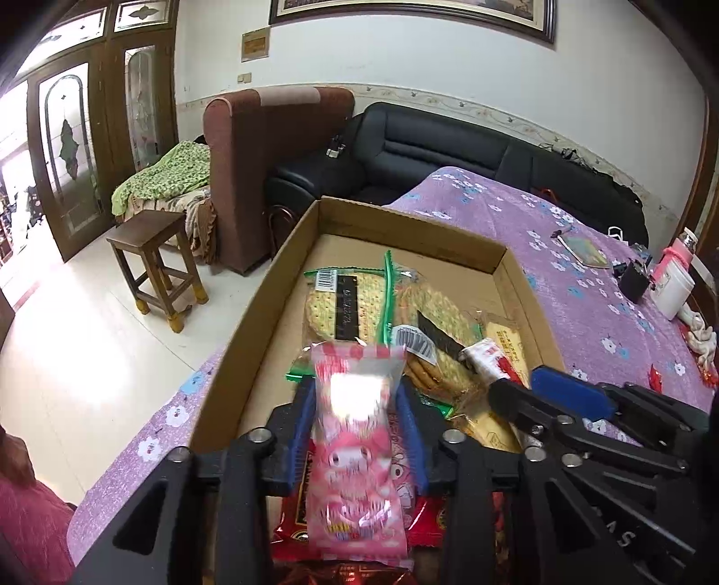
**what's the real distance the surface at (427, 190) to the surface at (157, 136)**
approx. 305.3 centimetres

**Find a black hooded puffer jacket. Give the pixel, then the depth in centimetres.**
black hooded puffer jacket not visible

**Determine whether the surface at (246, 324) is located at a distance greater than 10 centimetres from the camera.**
yes

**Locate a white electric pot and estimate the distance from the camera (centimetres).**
no white electric pot in this image

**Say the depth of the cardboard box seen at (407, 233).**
approx. 26.2 centimetres

